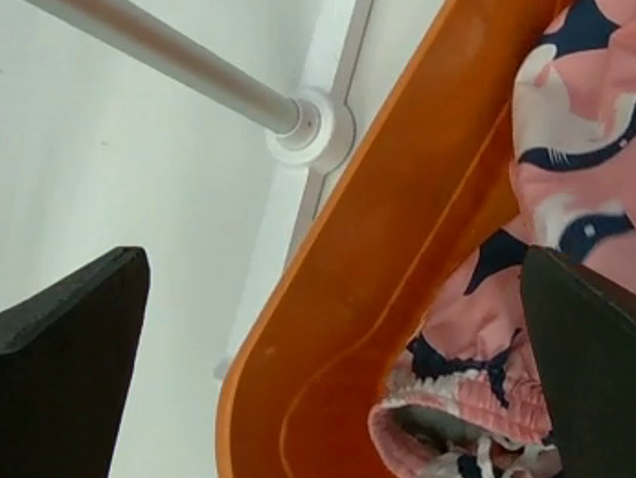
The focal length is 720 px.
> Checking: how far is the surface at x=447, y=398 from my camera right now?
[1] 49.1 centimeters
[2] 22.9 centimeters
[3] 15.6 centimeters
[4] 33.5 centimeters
[4]
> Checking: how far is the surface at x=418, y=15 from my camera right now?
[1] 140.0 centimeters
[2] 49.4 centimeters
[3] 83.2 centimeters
[2]
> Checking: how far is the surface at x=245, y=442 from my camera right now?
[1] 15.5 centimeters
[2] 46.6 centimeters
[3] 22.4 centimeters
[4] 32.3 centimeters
[4]
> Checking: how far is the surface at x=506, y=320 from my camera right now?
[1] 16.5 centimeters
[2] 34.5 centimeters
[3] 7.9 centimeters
[2]
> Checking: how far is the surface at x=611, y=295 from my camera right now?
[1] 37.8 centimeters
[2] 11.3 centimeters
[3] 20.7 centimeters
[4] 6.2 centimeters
[2]
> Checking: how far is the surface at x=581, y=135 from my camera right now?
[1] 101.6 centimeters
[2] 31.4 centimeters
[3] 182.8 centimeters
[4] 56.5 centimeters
[2]
